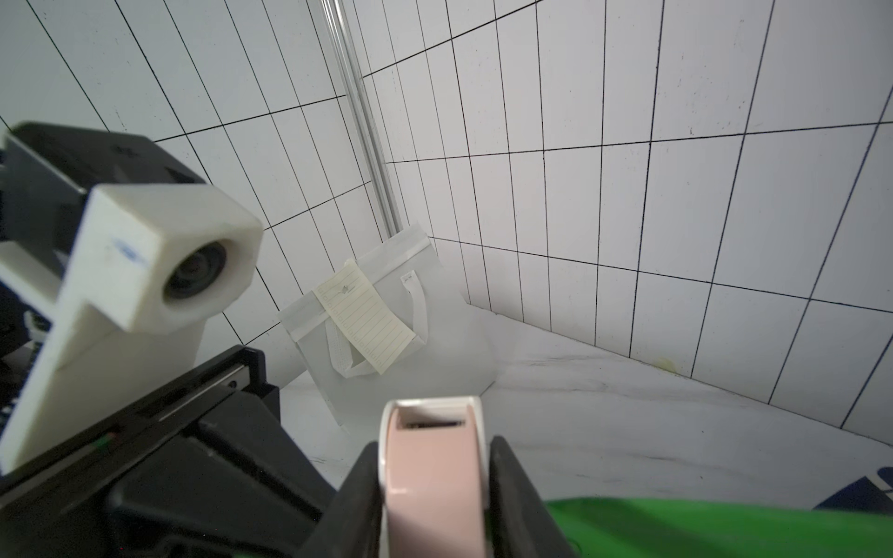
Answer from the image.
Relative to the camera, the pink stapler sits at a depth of 3 inches.
